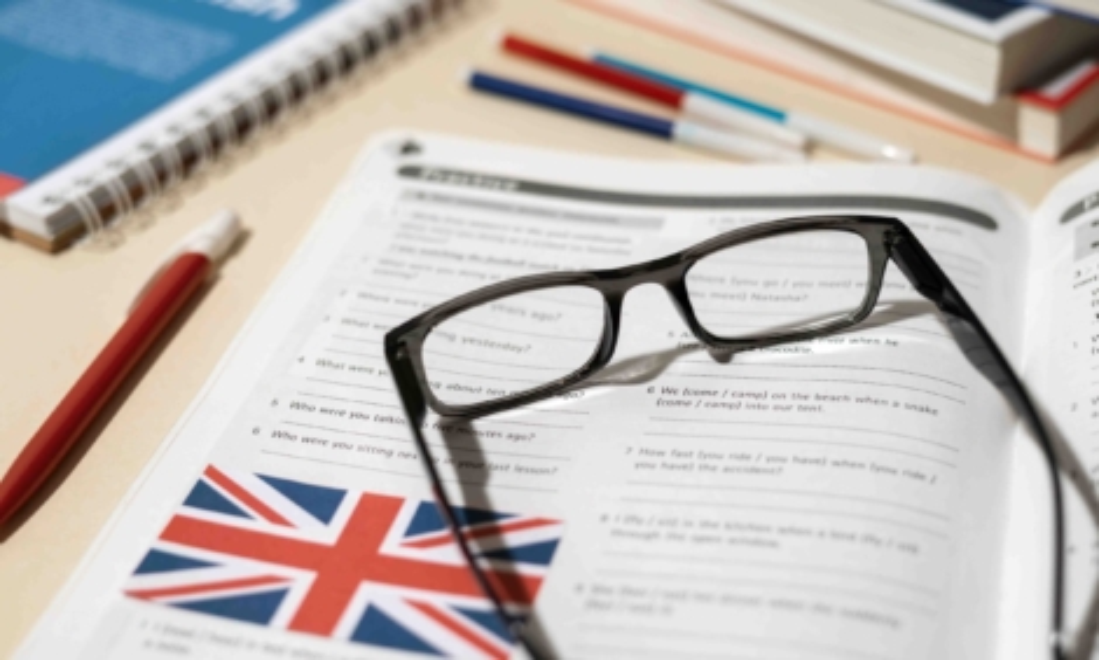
**how long is the thing, the blue pen located at column 637, row 120
[centimeters]**
The actual length of the blue pen located at column 637, row 120 is close to 13.0 cm.

**What is the depth value of the red pen located at column 658, row 92 (centimeters)?**
Seen from the camera, the red pen located at column 658, row 92 lies at a depth of 71.7 cm.

**Tell me the width of the red pen located at column 658, row 92 in the real world. [centimeters]**
The breadth of the red pen located at column 658, row 92 is about 0.8 cm.

**Report the depth value at the blue pen located at column 637, row 120. [centimeters]**
The z-distance from the camera to the blue pen located at column 637, row 120 is 70.4 cm.

